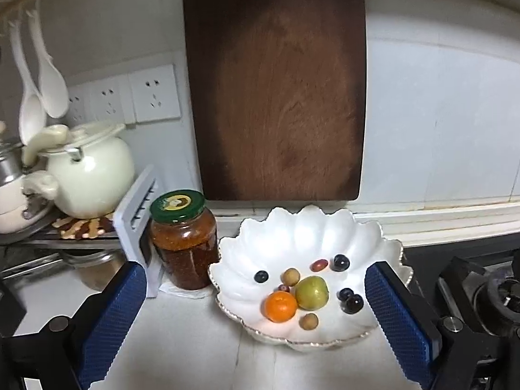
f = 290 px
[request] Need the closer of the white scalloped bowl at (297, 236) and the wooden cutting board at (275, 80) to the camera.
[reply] wooden cutting board
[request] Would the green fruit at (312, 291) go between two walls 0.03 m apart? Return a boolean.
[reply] false
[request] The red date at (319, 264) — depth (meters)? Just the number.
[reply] 0.449
